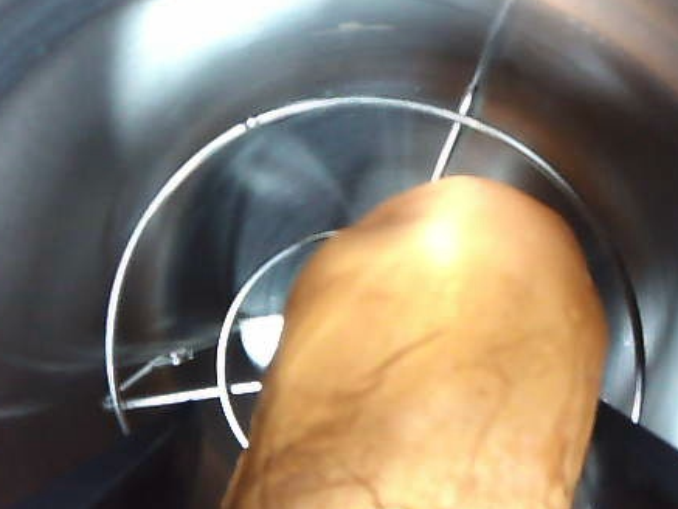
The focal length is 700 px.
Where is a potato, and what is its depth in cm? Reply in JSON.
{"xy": [404, 480], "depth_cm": 8.9}
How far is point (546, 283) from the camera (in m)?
0.095
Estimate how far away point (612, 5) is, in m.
0.103
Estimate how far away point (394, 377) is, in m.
0.092
